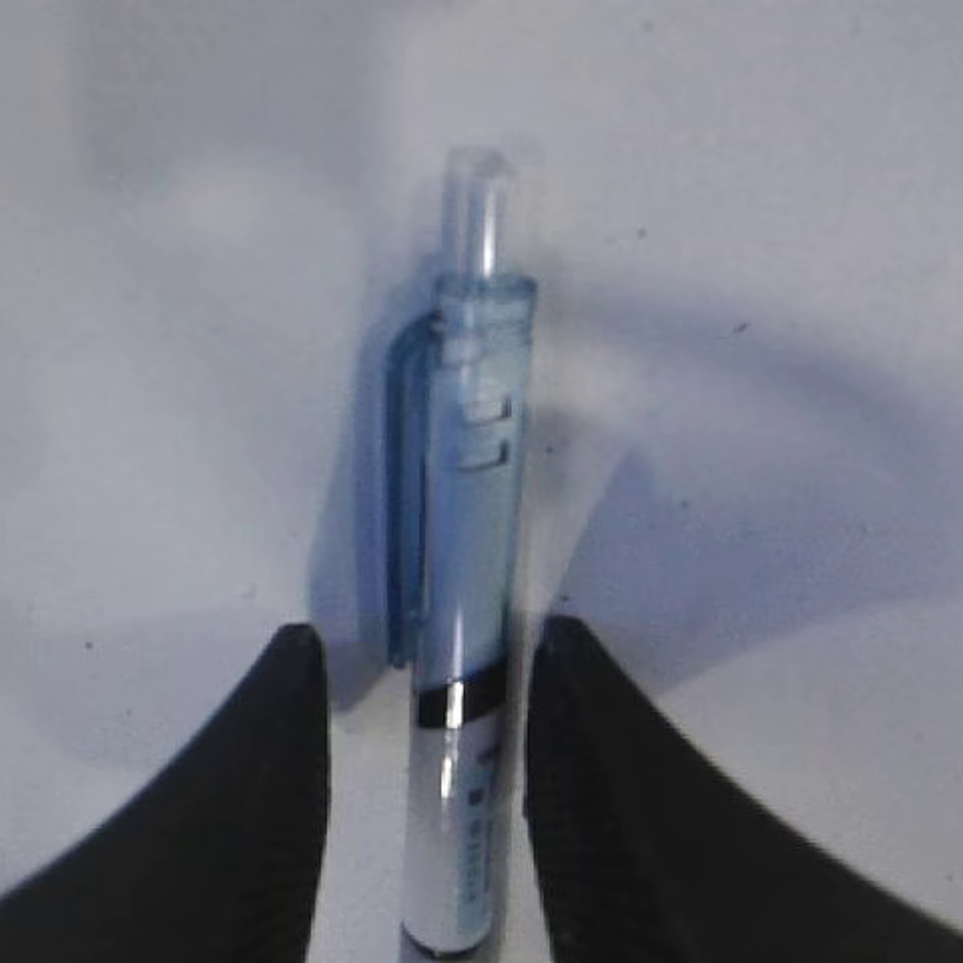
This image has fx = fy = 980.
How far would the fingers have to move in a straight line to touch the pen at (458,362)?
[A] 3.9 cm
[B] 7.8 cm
[A] 3.9 cm
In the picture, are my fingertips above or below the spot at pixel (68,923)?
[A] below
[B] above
[B] above
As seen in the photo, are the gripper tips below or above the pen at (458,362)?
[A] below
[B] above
[A] below
